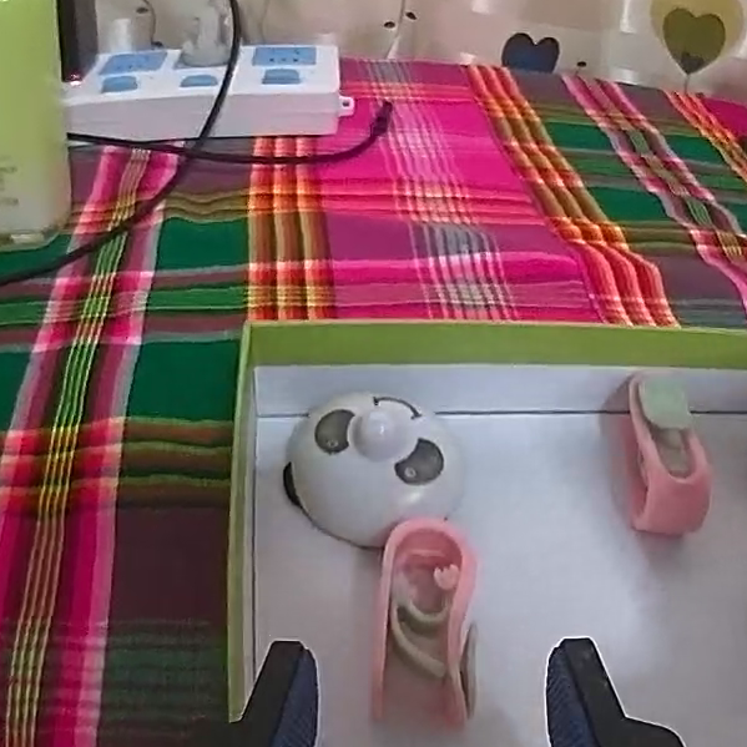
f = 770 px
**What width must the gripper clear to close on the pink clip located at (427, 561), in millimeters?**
Close to 19 millimeters.

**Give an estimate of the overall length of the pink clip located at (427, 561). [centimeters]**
Roughly 4.4 centimeters.

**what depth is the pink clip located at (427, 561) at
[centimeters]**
That's 17.7 centimeters.

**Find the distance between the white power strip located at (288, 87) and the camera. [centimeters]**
Roughly 33.2 centimeters from the viewpoint.

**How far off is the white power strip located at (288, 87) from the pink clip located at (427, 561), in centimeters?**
About 26.3 centimeters.

